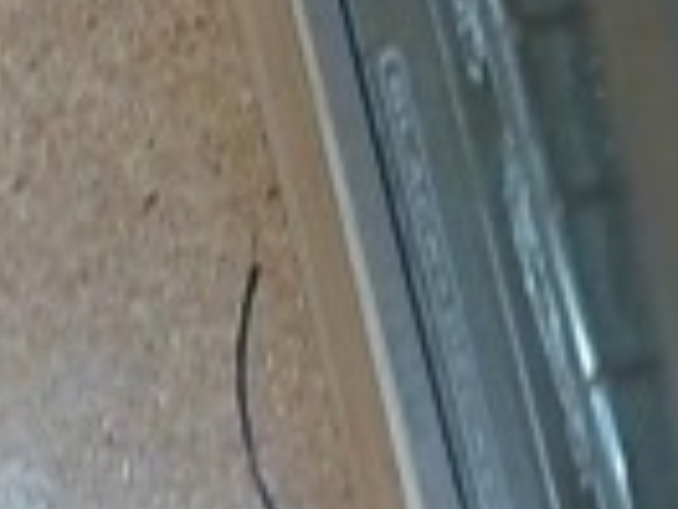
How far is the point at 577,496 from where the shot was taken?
7.88 inches

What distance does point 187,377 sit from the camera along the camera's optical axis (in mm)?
286

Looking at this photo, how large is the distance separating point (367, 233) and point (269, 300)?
0.268ft

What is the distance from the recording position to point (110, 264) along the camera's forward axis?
28.3 cm

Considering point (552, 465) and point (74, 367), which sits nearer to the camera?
point (552, 465)

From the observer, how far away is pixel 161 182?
285mm

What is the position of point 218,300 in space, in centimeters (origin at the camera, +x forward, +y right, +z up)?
(28.6, -2.1, -0.8)

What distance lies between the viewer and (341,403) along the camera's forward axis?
0.922 feet

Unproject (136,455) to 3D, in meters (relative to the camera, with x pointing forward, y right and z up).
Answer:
(0.284, -0.035, -0.035)

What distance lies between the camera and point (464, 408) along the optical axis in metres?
0.20

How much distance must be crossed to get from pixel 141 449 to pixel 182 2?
7.9cm

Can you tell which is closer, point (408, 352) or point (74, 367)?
point (408, 352)

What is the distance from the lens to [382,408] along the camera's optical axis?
0.23 metres

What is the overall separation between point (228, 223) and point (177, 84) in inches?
1.04

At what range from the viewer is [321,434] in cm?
28.9

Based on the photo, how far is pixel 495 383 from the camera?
0.652 ft

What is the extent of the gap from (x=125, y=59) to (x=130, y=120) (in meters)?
0.01

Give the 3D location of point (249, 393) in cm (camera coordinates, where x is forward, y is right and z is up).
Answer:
(28.7, -1.6, -2.5)

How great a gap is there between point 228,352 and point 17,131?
5.3cm

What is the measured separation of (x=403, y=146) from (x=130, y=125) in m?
0.10
